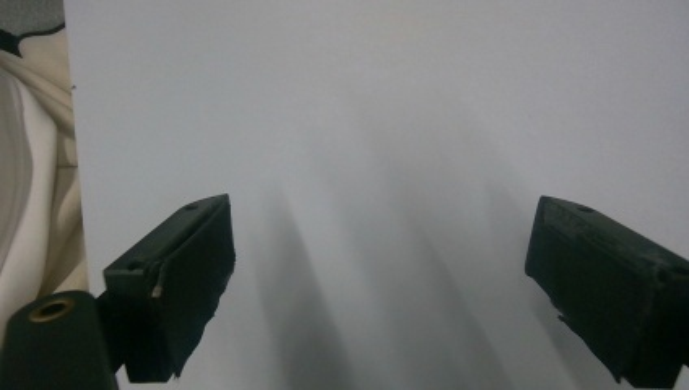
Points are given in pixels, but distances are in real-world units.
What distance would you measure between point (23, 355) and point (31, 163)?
207mm

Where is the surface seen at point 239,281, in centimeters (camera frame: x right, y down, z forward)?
(-3.8, 3.2, 13.0)

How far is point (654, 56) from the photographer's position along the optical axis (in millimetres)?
173

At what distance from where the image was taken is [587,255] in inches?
2.81

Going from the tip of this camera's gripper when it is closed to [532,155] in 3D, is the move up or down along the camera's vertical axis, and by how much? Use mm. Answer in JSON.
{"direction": "up", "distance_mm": 23}

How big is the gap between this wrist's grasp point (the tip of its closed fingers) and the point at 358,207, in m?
0.030

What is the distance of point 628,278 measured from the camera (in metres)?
0.062

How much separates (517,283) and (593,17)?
0.517 ft

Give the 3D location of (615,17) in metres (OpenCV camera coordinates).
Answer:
(0.144, -0.094, 0.187)

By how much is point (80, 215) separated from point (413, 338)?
20.0 cm

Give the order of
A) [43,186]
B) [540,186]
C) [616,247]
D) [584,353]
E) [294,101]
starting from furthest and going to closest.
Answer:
[43,186]
[294,101]
[540,186]
[584,353]
[616,247]

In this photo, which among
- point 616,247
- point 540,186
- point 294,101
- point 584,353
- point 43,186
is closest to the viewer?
point 616,247

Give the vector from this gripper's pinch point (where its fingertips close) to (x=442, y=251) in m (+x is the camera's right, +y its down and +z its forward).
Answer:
(0.028, 0.015, 0.020)

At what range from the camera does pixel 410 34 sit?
0.185m

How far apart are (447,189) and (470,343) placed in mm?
58

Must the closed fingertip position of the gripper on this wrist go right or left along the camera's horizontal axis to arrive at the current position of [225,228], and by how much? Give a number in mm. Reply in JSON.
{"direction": "left", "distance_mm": 38}

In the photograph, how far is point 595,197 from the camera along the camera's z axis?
0.140 m

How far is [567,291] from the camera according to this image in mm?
77

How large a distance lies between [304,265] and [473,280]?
0.203 feet

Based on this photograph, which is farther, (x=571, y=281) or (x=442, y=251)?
(x=442, y=251)

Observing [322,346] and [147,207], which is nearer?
[322,346]

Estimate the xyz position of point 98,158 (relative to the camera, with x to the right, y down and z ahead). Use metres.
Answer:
(-0.110, -0.016, 0.157)

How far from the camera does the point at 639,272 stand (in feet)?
0.198

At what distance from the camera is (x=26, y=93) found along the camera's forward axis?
230 mm

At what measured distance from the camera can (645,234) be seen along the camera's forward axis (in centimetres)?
13.3

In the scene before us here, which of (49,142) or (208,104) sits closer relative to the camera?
(208,104)

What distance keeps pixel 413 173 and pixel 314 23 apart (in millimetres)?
105
